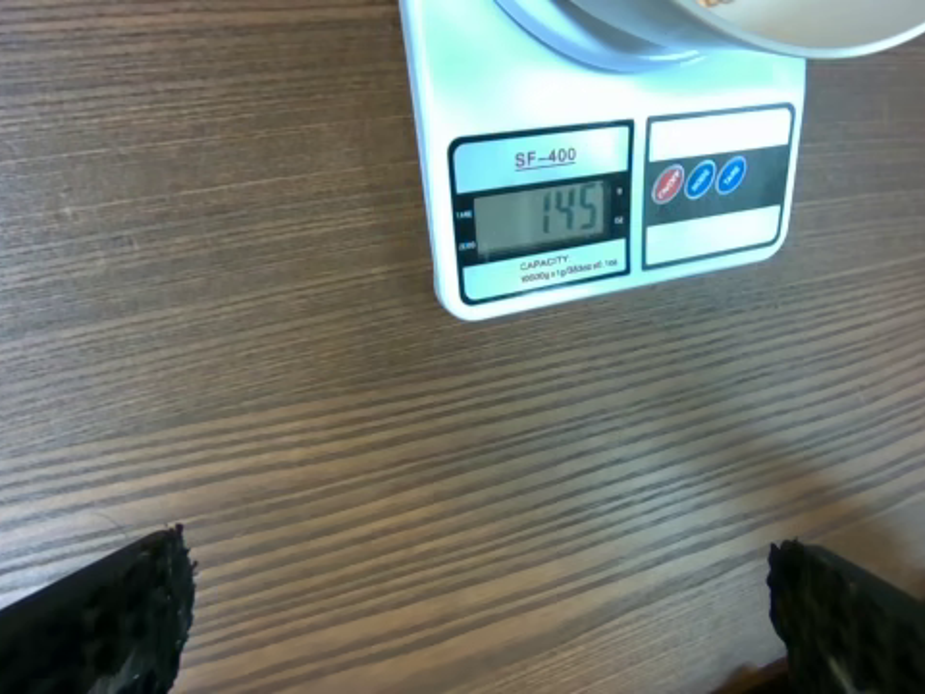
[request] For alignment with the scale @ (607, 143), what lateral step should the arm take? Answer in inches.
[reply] That's 1.5 in to the right.
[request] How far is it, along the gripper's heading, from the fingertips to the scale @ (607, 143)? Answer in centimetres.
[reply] Roughly 15.2 cm ahead of the tips.
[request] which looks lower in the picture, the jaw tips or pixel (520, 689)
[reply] Pixel (520, 689) is lower in the picture.
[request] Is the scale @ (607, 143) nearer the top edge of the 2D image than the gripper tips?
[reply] Yes.
